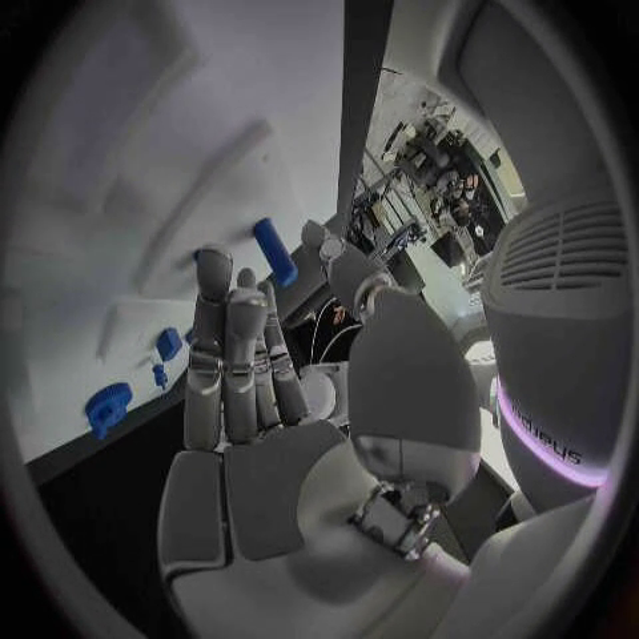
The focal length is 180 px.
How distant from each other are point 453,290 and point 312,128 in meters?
3.575

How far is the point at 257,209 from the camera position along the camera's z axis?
0.365ft

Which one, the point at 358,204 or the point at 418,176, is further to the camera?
the point at 418,176

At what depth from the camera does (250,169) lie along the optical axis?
8.1 centimetres

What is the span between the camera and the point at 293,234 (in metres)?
0.185

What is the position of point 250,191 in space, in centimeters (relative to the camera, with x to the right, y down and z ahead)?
(-3.9, -6.2, 9.3)

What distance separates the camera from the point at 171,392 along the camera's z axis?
28.8 cm

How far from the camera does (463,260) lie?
2.314 meters

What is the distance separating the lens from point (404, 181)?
2.329 metres

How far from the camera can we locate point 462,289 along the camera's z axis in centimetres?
258.1

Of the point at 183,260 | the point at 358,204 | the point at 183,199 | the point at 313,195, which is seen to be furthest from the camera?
the point at 358,204

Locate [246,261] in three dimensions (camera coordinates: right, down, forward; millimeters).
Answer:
(-63, -43, 156)

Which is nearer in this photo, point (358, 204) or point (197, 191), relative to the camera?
point (197, 191)

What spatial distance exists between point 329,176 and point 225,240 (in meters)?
0.099

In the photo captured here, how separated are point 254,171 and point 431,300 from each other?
340.3 cm

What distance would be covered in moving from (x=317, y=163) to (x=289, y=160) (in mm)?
30

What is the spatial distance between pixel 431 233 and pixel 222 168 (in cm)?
341.3

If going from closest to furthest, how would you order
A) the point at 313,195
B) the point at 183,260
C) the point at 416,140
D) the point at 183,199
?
1. the point at 183,199
2. the point at 183,260
3. the point at 313,195
4. the point at 416,140

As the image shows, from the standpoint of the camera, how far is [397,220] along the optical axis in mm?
2535

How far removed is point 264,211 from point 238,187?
0.034m

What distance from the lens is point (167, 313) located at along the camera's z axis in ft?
0.382

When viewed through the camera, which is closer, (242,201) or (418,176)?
(242,201)

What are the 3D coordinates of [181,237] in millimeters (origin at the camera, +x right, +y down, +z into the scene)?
(-73, -36, 78)
